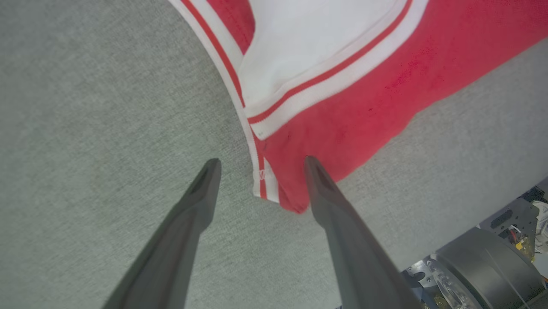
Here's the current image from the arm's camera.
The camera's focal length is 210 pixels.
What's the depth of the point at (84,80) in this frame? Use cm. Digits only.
11.2
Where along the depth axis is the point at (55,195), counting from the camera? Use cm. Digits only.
12.5
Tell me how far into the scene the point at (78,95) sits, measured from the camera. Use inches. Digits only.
4.5
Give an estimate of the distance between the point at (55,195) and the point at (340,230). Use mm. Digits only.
170
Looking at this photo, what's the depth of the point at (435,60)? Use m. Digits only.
0.118
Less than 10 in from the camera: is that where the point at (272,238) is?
yes
